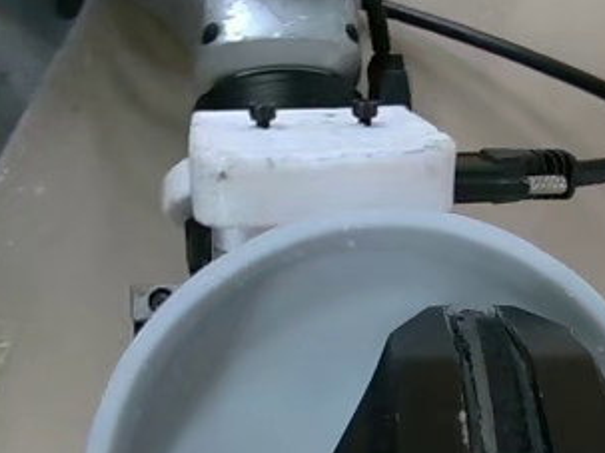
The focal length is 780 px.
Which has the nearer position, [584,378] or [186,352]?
[584,378]

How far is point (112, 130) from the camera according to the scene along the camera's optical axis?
0.845 ft

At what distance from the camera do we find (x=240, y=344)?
0.104 meters

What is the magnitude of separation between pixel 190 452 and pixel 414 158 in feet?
0.190

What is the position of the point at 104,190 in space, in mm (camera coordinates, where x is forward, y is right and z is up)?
(251, -60, 11)

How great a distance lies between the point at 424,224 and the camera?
103mm

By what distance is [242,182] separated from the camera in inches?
4.93

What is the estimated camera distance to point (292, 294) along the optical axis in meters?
0.106

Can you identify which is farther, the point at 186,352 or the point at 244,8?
the point at 244,8

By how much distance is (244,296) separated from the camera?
10.3cm

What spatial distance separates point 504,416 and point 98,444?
1.92 inches

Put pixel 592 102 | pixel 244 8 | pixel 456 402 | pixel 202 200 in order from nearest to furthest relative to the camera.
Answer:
pixel 456 402, pixel 202 200, pixel 244 8, pixel 592 102

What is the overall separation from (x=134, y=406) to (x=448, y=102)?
0.189m

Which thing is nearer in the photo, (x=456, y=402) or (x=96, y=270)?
(x=456, y=402)

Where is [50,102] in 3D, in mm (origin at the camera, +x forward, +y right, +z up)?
(261, -79, 39)

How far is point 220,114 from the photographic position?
0.548 feet

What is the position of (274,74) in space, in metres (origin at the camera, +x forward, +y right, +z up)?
(0.200, -0.007, 0.038)

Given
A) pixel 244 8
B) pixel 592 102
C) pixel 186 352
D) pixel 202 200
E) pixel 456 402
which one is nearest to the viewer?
pixel 456 402

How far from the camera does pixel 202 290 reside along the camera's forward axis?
0.097m

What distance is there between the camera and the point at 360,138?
13.8cm

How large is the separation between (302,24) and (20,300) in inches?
4.57

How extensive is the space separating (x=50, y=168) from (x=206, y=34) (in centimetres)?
7.7

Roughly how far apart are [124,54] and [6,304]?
88mm
